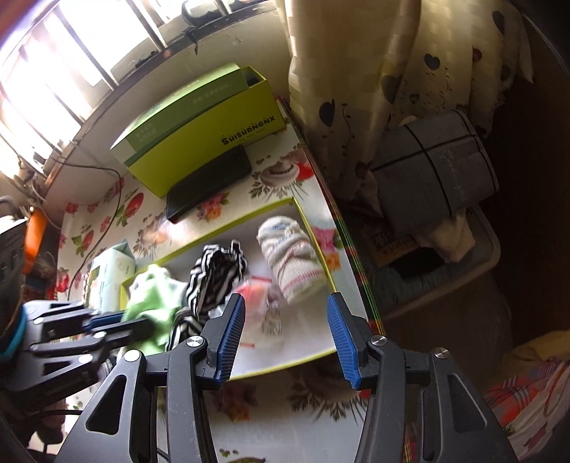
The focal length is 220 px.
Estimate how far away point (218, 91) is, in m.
0.251
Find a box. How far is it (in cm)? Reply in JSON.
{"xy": [250, 114], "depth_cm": 30.0}
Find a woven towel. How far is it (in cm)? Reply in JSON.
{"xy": [288, 249], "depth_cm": 18.5}
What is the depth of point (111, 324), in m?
0.120
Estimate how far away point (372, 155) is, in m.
0.325
